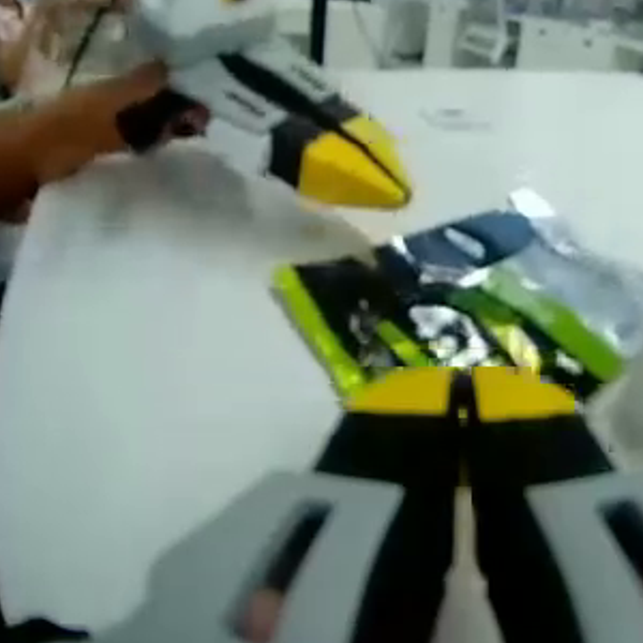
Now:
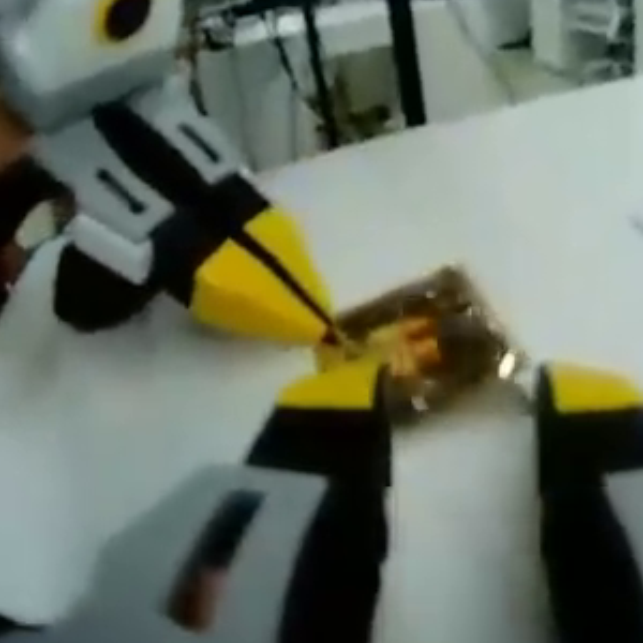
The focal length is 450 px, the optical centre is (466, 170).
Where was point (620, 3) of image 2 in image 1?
[508, 31]
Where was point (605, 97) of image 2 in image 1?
[434, 73]
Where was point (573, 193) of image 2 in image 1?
[393, 99]
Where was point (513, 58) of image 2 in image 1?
[404, 68]
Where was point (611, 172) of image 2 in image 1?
[416, 96]
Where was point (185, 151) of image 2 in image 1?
moved
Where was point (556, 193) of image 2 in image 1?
[385, 98]
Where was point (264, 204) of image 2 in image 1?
moved
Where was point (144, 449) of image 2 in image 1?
[203, 140]
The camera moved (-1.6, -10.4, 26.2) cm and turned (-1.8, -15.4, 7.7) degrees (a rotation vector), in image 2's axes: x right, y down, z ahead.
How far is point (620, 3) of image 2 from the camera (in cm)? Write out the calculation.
Same point in image 1: (508, 31)
Lens distortion: too large to triangulate
Depth ≈ 282.3 cm
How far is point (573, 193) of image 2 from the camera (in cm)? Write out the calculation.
Same point in image 1: (393, 99)
Lens distortion: small
With the camera's turn undone = (393, 99) rotated by (1.8, 15.4, -7.7) degrees = (505, 87)
Disparity in y = 87 - 193 = -106 px
Pixels from centre = 87 - 170 = -83 px
Depth = (focal length * move down - pixels from centre * move ahead) / disparity = (450 * (-10.4) - (-83) * 26.2) / (-106) = (-4680 - (-2174.6)) / (-106) = -2505.4 / (-106) = 23.6 cm
